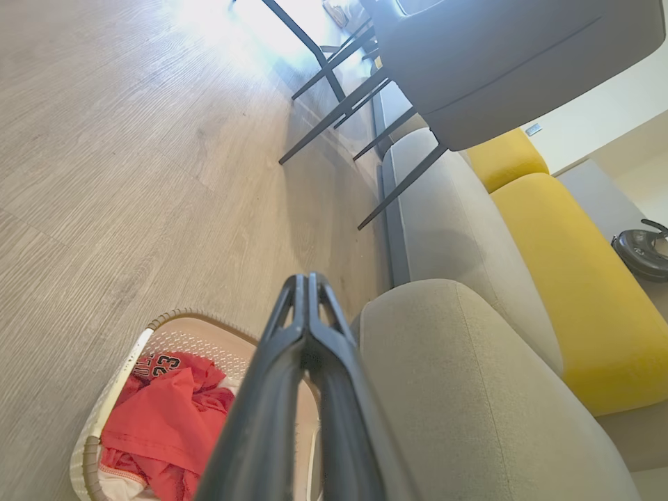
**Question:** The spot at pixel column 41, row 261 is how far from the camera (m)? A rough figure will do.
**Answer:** Approximately 0.4 metres

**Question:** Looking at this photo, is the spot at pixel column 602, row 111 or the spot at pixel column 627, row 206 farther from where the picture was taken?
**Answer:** The spot at pixel column 602, row 111

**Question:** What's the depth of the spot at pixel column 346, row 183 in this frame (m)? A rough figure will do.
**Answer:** Approximately 1.4 metres

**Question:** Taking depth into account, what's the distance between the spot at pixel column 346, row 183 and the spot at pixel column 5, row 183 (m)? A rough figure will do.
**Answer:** Approximately 1.1 metres

